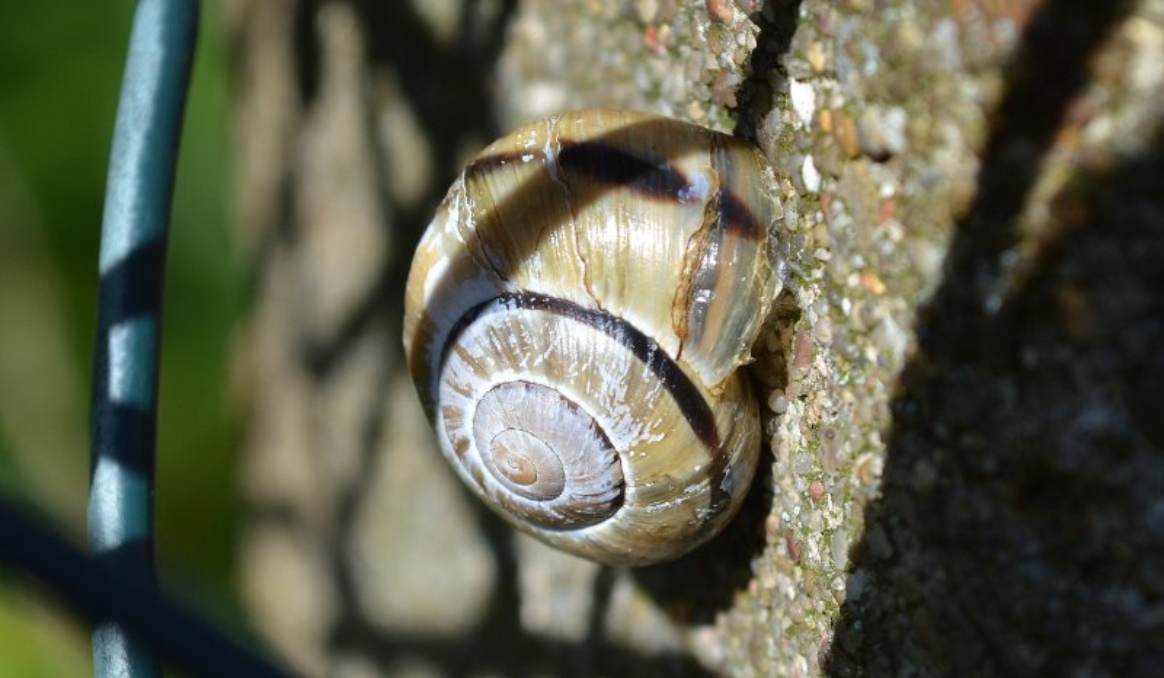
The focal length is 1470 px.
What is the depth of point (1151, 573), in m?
0.05
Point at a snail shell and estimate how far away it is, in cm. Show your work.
Pixel: (597, 329)
Edge pixels: (592, 556), (601, 111)
Size in the image = √((601 − 592)² + (556 − 111)²) = 445 px
Physical size ≈ 2.1 cm
Depth = focal length × physical size / size in the image = 1470 × 2.1 / 445 = 6.9 cm
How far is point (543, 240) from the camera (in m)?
0.07
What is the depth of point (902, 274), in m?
0.06
